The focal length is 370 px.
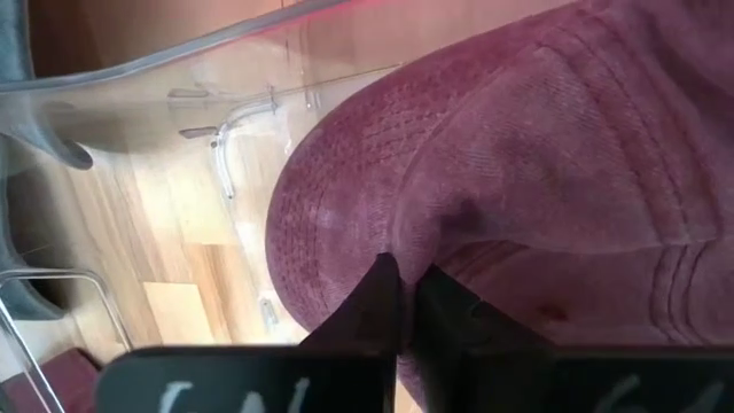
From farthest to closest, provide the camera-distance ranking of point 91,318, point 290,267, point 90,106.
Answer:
point 91,318 > point 90,106 > point 290,267

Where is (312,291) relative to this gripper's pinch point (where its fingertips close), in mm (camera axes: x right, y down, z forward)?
(-29, 8, 15)

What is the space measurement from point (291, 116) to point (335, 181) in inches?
2.76

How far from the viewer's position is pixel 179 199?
19.9 centimetres

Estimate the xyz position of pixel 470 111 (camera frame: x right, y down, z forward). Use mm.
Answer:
(28, -27, 102)

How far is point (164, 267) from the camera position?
8.64 inches

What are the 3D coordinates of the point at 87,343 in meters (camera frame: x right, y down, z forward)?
(-0.203, 0.096, 0.264)

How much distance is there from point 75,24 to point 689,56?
24.8cm

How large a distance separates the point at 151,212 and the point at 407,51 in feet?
0.537

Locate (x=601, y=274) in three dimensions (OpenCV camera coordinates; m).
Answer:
(0.083, 0.023, 0.133)

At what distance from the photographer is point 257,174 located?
18.2 centimetres

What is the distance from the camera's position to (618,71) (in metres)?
0.092

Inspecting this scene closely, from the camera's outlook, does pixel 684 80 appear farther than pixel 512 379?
Yes

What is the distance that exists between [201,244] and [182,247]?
1.3 centimetres

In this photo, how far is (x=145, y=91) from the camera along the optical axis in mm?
181

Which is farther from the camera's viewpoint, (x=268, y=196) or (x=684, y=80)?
(x=268, y=196)

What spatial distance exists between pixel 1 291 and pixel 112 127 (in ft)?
0.402

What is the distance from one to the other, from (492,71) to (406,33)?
2.18 inches

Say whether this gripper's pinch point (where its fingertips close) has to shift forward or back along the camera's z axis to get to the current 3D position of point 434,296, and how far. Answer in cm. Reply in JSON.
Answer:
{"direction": "back", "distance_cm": 3.3}

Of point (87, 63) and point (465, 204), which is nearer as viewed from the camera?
point (465, 204)

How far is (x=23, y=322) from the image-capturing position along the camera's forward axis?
10.79 inches

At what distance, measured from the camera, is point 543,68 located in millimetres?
95

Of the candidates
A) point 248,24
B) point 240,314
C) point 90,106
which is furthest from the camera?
point 240,314

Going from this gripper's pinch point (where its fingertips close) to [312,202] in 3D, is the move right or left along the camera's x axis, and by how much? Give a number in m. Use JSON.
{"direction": "left", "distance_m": 0.028}

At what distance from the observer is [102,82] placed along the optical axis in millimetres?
180

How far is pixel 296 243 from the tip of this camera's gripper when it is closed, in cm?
3.8

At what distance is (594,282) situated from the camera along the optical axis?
0.438 ft
